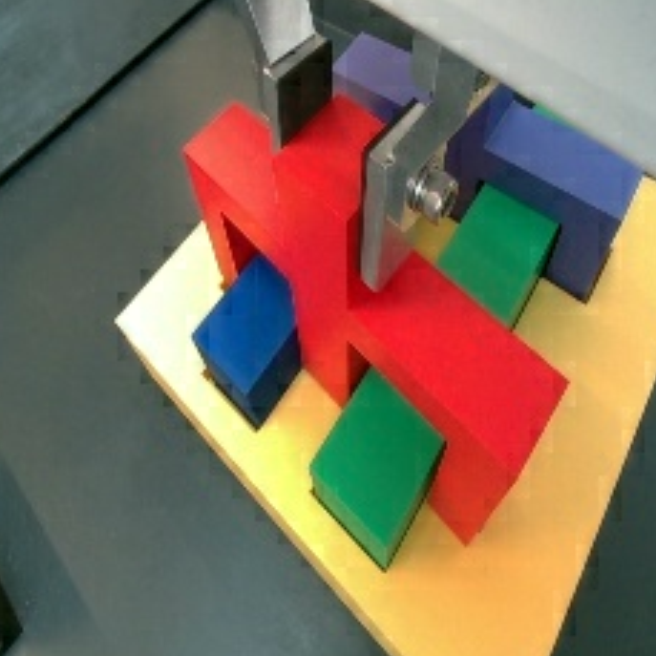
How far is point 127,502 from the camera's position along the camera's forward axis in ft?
0.836

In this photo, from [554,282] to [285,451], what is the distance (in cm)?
14.9

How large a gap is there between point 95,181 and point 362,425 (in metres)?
0.309

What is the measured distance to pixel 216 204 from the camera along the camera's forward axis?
7.67 inches

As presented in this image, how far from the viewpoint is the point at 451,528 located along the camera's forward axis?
0.182 m

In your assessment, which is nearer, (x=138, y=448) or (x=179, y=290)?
(x=179, y=290)

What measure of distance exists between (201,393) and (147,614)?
0.094 meters

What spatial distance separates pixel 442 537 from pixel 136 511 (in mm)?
171

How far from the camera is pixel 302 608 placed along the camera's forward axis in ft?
0.741

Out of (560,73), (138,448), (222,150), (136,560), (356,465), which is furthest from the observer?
(138,448)

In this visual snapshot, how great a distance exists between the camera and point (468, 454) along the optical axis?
0.471 feet

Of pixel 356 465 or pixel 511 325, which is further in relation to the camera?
pixel 511 325

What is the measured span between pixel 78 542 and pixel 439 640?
7.82 inches

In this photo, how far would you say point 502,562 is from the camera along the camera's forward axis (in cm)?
17.7

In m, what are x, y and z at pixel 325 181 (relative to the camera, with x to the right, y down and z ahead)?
(-0.001, -0.033, 0.134)

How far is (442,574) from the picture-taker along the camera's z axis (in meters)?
0.177

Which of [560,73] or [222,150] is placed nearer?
[560,73]

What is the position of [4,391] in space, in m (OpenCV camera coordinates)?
(-0.217, 0.032, 0.292)

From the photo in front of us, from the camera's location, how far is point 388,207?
0.390 feet

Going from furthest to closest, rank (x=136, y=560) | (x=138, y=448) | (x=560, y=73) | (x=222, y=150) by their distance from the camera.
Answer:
(x=138, y=448), (x=136, y=560), (x=222, y=150), (x=560, y=73)

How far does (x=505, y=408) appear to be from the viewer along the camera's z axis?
139 mm

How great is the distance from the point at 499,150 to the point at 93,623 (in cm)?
27.1

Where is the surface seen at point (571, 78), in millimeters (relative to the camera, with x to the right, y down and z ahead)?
(35, -27, 64)
